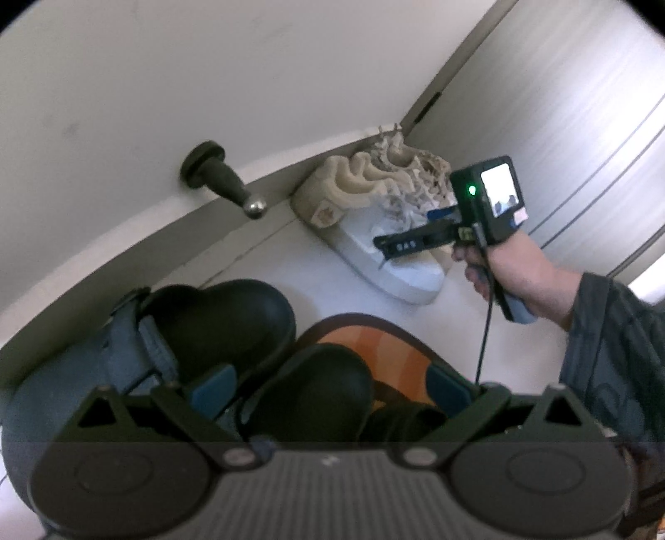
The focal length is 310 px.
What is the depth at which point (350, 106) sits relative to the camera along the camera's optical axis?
0.388m

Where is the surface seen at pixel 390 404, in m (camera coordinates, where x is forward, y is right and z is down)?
(0.288, 0.059, 0.114)

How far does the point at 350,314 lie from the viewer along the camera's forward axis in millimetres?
362

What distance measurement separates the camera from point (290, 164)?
341 mm

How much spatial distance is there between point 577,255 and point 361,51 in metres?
0.803

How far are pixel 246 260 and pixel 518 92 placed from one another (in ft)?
2.508

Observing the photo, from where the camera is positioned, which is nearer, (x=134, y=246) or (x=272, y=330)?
(x=134, y=246)

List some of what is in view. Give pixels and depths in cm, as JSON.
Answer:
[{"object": "black door stopper", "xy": [220, 179], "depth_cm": 21.6}, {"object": "pale door panel", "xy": [560, 125], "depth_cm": 51.5}, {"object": "black sandal", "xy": [315, 387], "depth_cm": 25.4}]

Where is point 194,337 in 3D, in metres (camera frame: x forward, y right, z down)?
(0.224, -0.111, 0.036)

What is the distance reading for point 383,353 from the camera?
1.150 ft

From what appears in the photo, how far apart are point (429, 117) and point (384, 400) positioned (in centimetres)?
74.5

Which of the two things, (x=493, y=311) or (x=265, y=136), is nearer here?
(x=265, y=136)

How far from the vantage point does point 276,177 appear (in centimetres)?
33.6

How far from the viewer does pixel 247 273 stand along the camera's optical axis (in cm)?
32.5

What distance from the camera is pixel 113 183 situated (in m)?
0.152

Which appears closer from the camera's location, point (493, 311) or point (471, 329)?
point (471, 329)

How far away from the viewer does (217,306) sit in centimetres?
25.1

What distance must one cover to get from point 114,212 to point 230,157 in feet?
0.412
